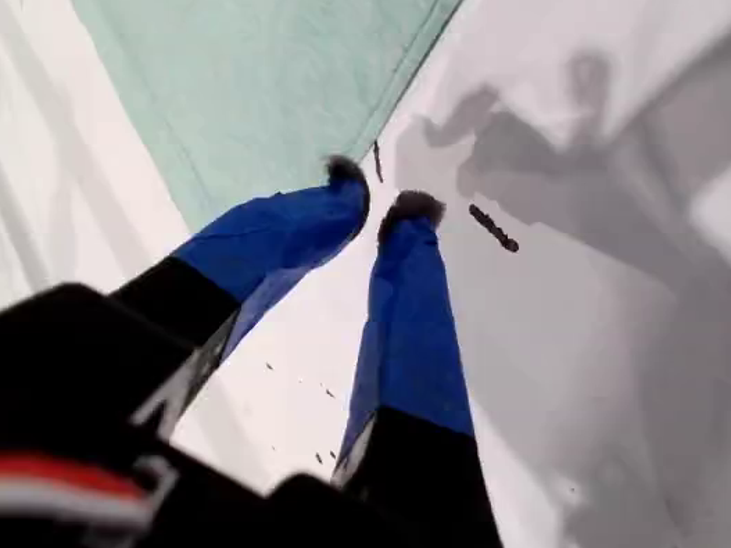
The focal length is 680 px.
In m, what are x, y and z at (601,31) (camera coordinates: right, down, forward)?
(0.041, -0.042, 0.117)

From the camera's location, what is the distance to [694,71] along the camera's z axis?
0.108 meters

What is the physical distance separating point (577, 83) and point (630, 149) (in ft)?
0.051

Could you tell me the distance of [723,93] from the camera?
106 mm

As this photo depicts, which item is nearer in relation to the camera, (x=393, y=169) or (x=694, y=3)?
(x=694, y=3)

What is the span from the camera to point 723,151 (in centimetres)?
10.8

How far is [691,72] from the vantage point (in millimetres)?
108

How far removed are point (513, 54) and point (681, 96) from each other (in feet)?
0.111

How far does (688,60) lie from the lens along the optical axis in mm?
108

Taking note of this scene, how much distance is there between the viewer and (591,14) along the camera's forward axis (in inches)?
4.62

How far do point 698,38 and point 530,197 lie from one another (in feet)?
0.137

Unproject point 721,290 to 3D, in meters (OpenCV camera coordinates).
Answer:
(0.060, 0.003, 0.114)

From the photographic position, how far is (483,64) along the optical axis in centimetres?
13.7

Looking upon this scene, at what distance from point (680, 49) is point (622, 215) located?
1.17 inches

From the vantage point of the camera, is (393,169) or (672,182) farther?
(393,169)

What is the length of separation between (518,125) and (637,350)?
0.162 ft

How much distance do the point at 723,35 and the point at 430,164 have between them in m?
0.066

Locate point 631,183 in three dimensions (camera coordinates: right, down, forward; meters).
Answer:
(0.047, -0.016, 0.121)

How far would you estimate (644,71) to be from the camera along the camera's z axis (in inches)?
4.48

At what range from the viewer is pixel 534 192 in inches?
5.35
